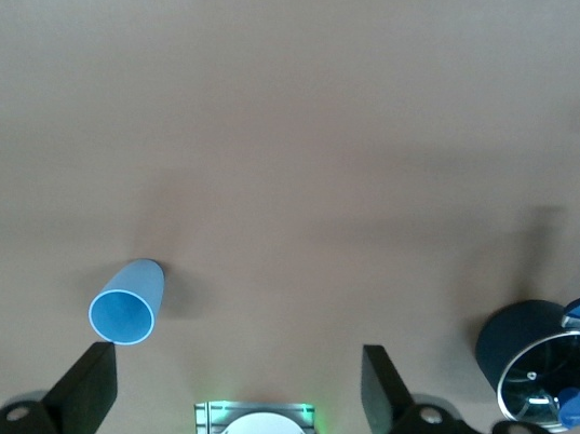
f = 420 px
Measured from the camera, the light blue cup at x=124, y=309 is 55.3 cm away.
The side-to-side move that centers the gripper on the light blue cup at x=124, y=309 is 17.9 cm left.
